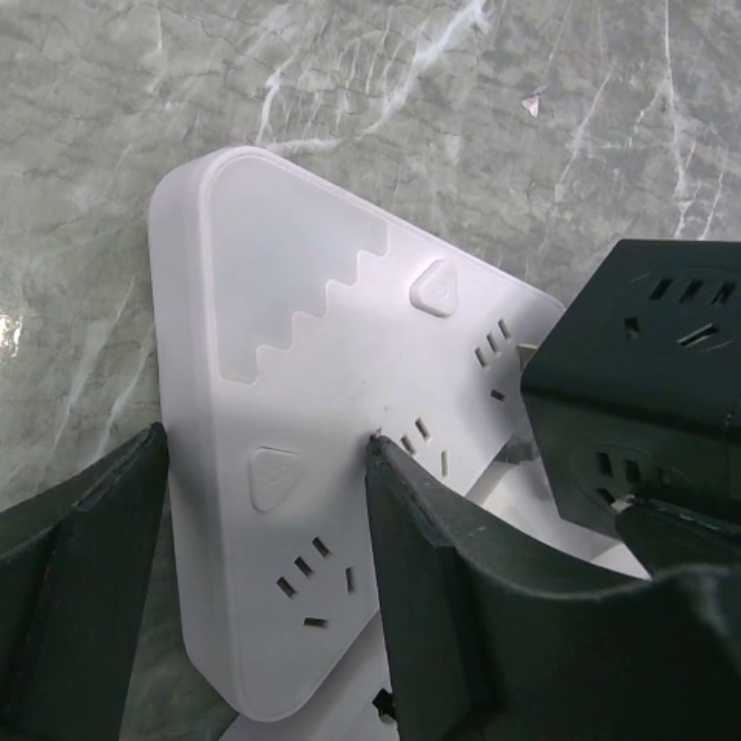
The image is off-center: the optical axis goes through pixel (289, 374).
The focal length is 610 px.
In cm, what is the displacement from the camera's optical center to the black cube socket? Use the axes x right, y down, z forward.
7.5, 0.3, 12.3
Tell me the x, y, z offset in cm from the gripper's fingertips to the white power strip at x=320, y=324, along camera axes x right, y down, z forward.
1.3, -2.9, -0.8
